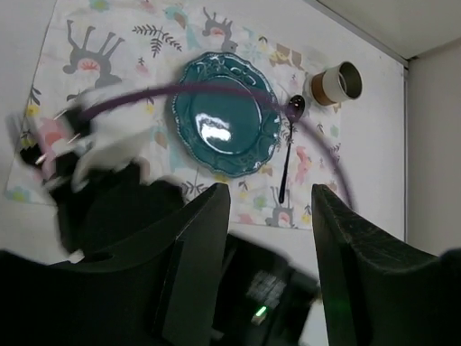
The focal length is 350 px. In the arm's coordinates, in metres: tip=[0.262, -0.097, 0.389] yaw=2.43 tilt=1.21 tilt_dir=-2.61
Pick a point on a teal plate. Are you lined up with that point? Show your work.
Teal plate: pixel (230, 133)
Spot straight below the gripper: (80, 213)
Error right in the picture: about 0.209 m
Error up in the picture: about 0.134 m
Picture right, in the arm's axes = (cos(yaw), sin(yaw)) = (cos(2.43), sin(2.43)) = (-0.757, 0.653)
Picture up, in the arm's axes = (-sin(yaw), cos(yaw)) = (-0.653, -0.757)
Move = error right * picture right + error up * picture up = 0.209 * (-0.757, 0.653) + 0.134 * (-0.653, -0.757) = (-0.246, 0.035) m
Goal = tip + move = (0.262, -0.097) + (-0.246, 0.035) = (0.016, -0.062) m
Distance to move = sqrt((-0.246)^2 + 0.035^2) = 0.248 m
Lined up (within 0.02 m)? 0.248 >= 0.02, so no
